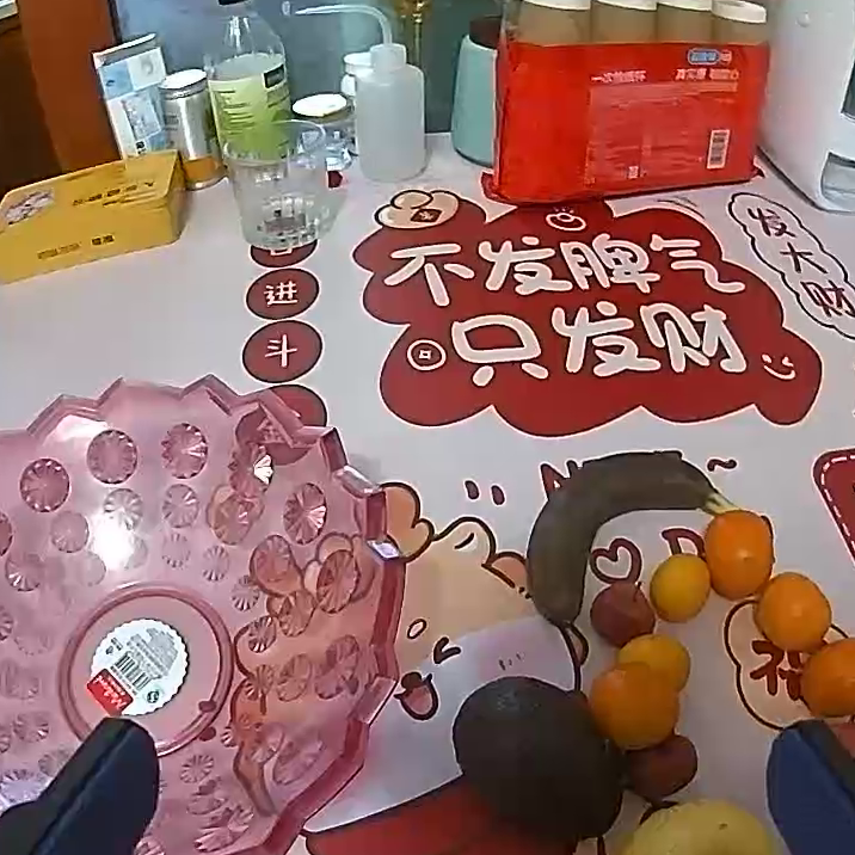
Q: Which side of the pink bowl at (190, 564) do I nudge, right or left, so it ends up farther from the middle of the image?
A: right
Q: Which side of centre would the pink bowl at (190, 564) appear on in a copy of this photo wrongly mirrored left-to-right once, left or right?
A: right
